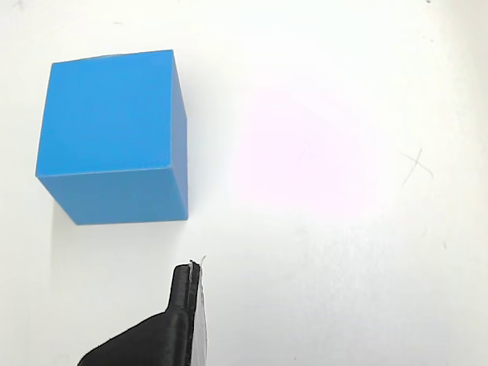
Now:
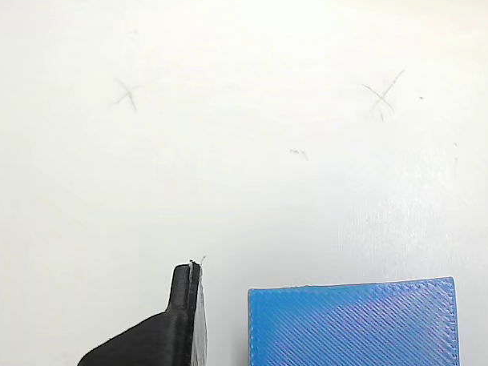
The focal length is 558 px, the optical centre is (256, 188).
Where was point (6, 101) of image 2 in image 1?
out of view
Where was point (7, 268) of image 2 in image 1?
out of view
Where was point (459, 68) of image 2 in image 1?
out of view
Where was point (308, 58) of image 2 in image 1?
out of view
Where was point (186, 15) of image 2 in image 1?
out of view
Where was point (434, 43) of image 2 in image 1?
out of view
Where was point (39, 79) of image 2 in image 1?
out of view
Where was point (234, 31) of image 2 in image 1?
out of view
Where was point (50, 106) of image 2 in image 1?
out of view
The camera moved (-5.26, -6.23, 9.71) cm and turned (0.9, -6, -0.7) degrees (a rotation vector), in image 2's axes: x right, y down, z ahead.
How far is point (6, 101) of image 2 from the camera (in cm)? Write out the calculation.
Match in image 1: out of view, so can't triangulate
Depth by eye ≈ 24.0 cm
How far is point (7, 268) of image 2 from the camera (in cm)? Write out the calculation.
Match in image 1: out of view, so can't triangulate
Depth by eye ≈ 20.6 cm
